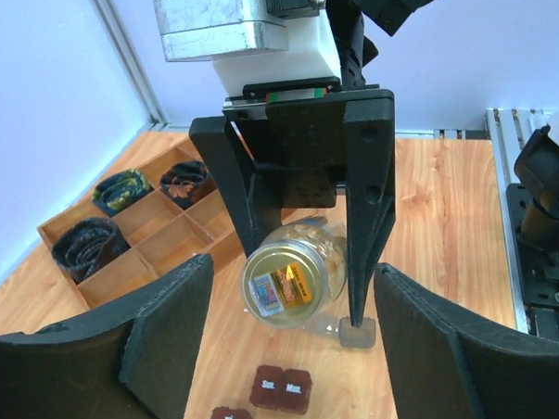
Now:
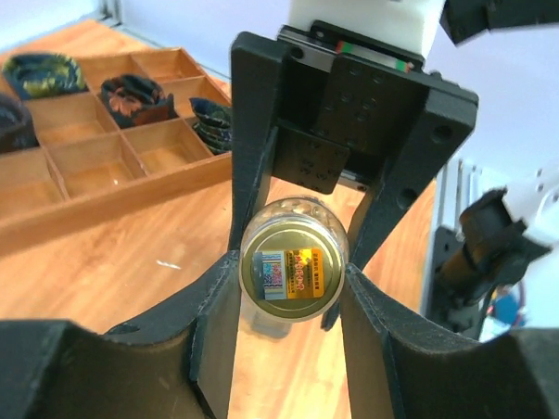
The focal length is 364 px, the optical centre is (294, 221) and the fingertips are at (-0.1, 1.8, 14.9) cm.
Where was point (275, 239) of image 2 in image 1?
[261, 265]
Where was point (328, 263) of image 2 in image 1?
[308, 272]
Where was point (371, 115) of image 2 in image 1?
[319, 137]
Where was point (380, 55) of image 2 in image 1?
[301, 91]
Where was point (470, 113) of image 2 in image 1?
[384, 109]
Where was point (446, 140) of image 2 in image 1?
[375, 137]
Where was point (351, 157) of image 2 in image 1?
[331, 171]
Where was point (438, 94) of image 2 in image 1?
[353, 103]
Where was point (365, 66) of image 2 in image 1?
[289, 106]
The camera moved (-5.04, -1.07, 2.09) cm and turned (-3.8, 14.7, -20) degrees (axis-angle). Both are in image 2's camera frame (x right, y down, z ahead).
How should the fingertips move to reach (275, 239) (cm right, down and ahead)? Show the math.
In image 1: (261, 265)
Lens distortion: small
With the camera's turn undone = (261, 265) rotated by (3.8, -14.7, 20) degrees = (155, 211)
Disparity in x = 155 − 275 = -120 px
Pixels from centre = 155 − 294 = -139 px
Depth = (focal length × move right − pixels from centre × move ahead) ÷ disparity = (364 × (-5.04) − (-139) × 2.09) ÷ (-120) = (-1834.56 − (-290.51)) ÷ (-120) = -1544.05 ÷ (-120) = 12.9 cm
Right of the camera = (x − centre x) × depth ÷ focal length = (275 − 294) × 12.9 ÷ 364 = -0.7 cm
Down from the camera = (y − centre y) × depth ÷ focal length = (239 − 221) × 12.9 ÷ 364 = 0.6 cm
Offset = (right, down, depth) − fingertips = (-0.7, 0.6, 12.9) − (-0.1, 1.8, 14.9) = (-0.6, -1.2, -2.0) cm
If I closed now, would that point be between the fingertips? no
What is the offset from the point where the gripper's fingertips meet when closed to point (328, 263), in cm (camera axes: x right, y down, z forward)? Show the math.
In image 1: (308, 272)
Lens distortion: small
With the camera's turn undone = (308, 272) rotated by (3.8, -14.7, 20) degrees = (201, 234)
Disparity in x = 201 − 328 = -127 px
Pixels from centre = 201 − 294 = -93 px
Depth = (focal length × move right − pixels from centre × move ahead) ÷ disparity = (364 × (-5.04) − (-93) × 2.09) ÷ (-127) = (-1834.56 − (-194.37)) ÷ (-127) = -1640.19 ÷ (-127) = 12.9 cm
Right of the camera = (x − centre x) × depth ÷ focal length = (328 − 294) × 12.9 ÷ 364 = 1.2 cm
Down from the camera = (y − centre y) × depth ÷ focal length = (263 − 221) × 12.9 ÷ 364 = 1.5 cm
Offset = (right, down, depth) − fingertips = (1.2, 1.5, 12.9) − (-0.1, 1.8, 14.9) = (1.3, -0.3, -2.0) cm
If I closed now, would that point be between the fingertips? maybe
